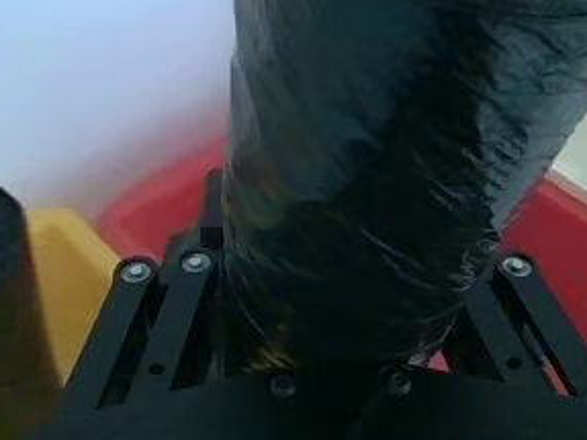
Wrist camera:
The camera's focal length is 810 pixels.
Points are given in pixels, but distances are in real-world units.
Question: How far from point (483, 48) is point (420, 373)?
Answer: 5.9 cm

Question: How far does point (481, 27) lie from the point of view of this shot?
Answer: 7.4 cm

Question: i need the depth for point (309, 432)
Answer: 11.3 cm

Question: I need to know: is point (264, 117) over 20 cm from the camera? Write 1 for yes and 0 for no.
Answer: 0

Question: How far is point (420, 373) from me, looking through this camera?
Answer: 12.0 cm

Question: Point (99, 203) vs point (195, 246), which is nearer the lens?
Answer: point (195, 246)

